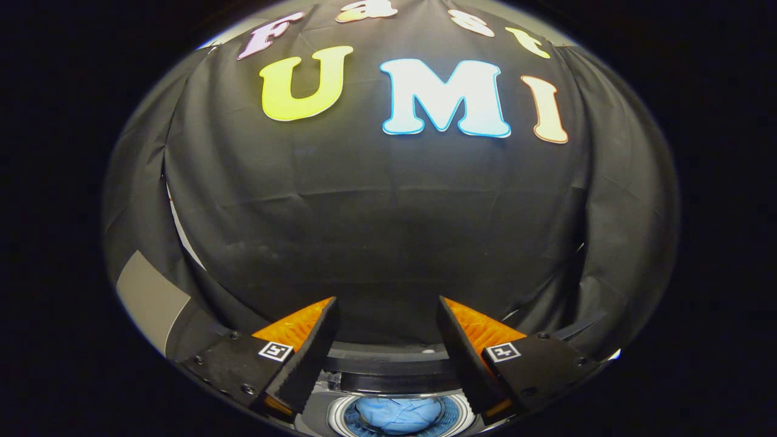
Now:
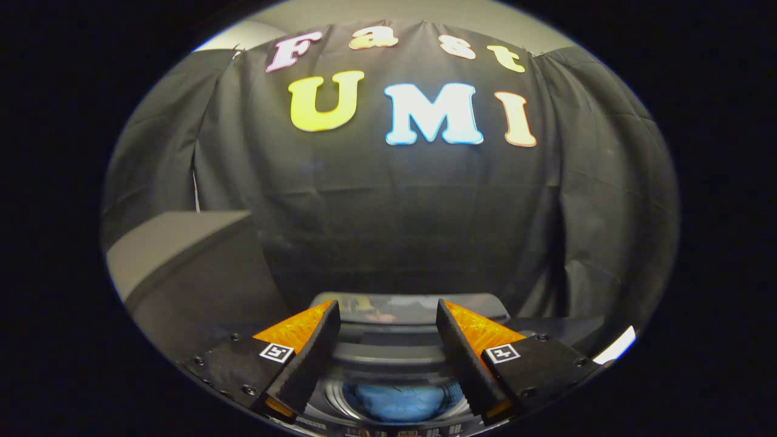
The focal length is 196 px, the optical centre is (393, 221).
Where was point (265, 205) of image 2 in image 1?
[243, 214]
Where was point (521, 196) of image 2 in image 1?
[545, 203]
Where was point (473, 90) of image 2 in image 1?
[498, 70]
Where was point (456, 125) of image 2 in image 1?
[477, 111]
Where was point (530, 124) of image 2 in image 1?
[561, 117]
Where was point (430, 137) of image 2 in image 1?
[441, 126]
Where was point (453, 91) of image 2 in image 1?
[472, 70]
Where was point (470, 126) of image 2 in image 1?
[495, 114]
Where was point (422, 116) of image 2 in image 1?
[431, 98]
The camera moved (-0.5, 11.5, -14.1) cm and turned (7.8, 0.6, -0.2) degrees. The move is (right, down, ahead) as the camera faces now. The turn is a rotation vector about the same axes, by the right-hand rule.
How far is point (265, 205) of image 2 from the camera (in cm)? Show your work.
In image 1: (243, 214)
Lens distortion: too large to triangulate
Estimated depth: about 67.4 cm
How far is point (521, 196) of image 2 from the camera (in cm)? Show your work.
In image 1: (545, 203)
Lens distortion: too large to triangulate
Estimated depth: about 66.2 cm
